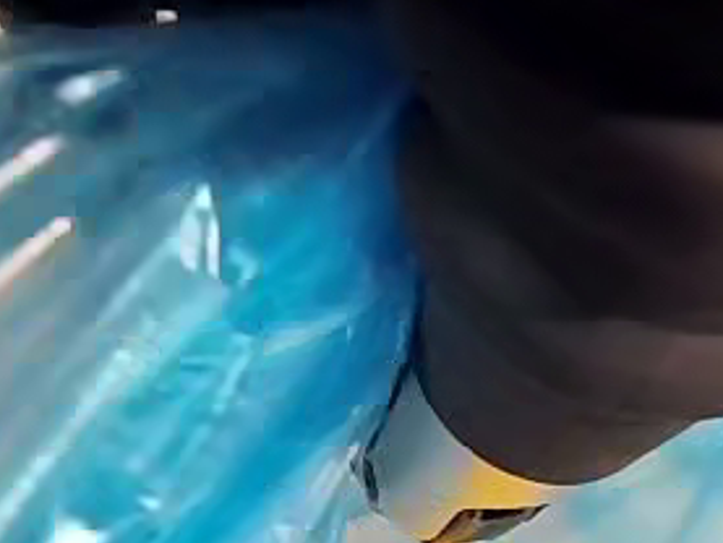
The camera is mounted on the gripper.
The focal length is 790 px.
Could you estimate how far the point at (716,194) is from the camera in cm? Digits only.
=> 5.9
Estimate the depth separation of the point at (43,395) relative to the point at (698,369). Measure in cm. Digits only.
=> 3.2
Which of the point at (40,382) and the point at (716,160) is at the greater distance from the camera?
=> point at (40,382)
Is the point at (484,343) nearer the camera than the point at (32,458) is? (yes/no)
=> Yes.
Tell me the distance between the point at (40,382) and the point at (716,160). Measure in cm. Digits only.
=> 8.8
